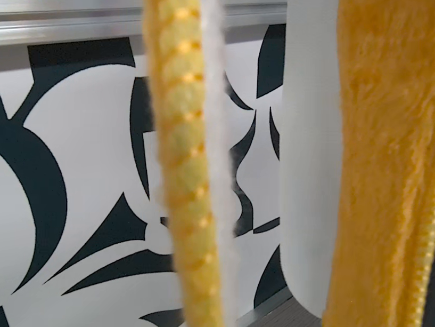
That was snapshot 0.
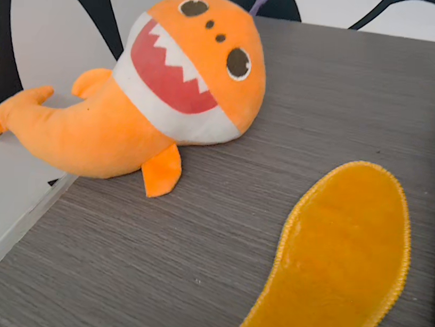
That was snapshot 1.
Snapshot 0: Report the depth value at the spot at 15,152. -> 30.4 cm
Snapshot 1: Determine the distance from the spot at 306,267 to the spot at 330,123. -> 14.9 cm
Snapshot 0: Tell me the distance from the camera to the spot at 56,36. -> 27.3 cm
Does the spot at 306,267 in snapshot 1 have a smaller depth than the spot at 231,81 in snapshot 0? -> Yes
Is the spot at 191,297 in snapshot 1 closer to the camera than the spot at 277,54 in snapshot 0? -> Yes
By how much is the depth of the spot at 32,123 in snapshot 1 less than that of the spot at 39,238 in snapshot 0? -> 5.4 cm
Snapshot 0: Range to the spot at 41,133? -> 31.5 cm
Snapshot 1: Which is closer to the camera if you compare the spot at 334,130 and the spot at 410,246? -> The spot at 410,246
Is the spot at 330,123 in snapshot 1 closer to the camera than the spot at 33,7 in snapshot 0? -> No
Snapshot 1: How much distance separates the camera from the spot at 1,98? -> 31.1 cm
